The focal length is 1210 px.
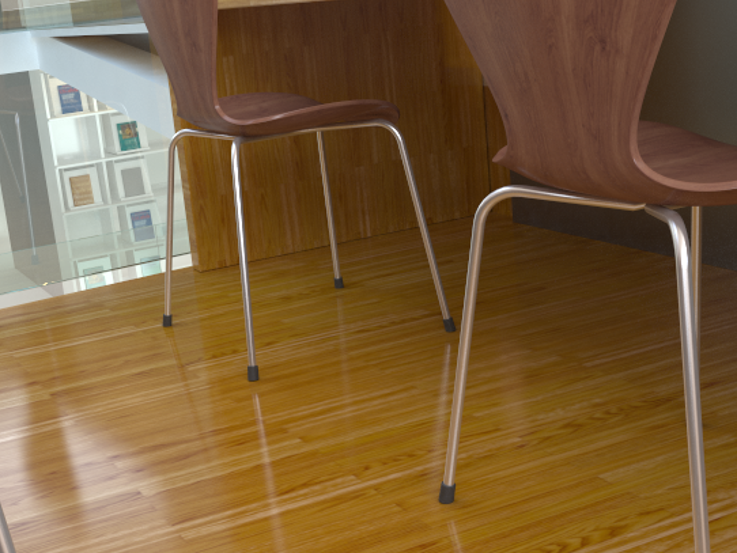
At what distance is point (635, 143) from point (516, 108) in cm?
16

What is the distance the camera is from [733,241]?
223 centimetres

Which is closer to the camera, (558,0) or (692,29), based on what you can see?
(558,0)

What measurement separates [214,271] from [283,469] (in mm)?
1166

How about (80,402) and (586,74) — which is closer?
(586,74)

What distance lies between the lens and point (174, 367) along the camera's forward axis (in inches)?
77.4

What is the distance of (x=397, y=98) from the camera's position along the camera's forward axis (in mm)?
2784

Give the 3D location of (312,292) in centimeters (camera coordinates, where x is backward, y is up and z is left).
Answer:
(-236, -3, 11)

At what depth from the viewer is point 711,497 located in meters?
1.34

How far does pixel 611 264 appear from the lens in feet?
7.76

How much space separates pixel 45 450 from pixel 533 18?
3.10 ft

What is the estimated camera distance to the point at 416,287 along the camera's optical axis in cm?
233

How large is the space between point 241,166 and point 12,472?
3.87 ft

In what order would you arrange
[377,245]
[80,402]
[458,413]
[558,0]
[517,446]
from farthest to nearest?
[377,245] → [80,402] → [517,446] → [458,413] → [558,0]

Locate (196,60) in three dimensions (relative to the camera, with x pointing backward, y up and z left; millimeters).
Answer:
(-1881, 339, 270)

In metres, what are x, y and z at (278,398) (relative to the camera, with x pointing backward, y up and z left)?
(-1.77, -0.18, 0.13)

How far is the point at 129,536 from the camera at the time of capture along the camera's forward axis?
4.46 feet

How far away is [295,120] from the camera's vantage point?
186 centimetres

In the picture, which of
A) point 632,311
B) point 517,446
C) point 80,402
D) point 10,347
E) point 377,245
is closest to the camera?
point 517,446

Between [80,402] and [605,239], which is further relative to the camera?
[605,239]

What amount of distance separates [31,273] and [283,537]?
1.33m

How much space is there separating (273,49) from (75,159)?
494 mm

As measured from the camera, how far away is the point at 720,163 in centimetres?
124
